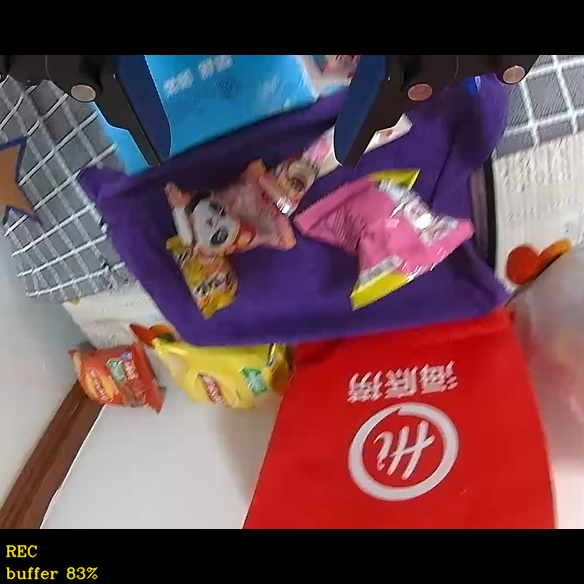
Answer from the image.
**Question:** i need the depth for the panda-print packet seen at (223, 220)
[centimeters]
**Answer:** 24.4

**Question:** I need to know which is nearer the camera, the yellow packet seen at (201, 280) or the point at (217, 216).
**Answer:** point at (217, 216)

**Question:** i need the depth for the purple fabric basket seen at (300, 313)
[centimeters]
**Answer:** 35.0

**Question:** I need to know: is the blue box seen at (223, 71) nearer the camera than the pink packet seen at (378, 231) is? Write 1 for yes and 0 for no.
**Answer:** 1

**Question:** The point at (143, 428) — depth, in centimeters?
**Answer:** 51.5

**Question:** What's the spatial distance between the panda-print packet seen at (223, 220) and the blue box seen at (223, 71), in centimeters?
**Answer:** 10.9

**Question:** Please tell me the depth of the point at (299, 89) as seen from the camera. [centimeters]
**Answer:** 17.3

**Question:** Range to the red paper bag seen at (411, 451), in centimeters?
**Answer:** 22.8

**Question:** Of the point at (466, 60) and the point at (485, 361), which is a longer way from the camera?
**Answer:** point at (485, 361)

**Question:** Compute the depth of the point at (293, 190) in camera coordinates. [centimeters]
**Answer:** 25.6

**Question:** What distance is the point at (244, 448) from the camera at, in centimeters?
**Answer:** 43.1

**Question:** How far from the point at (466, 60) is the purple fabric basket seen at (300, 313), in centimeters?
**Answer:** 30.1

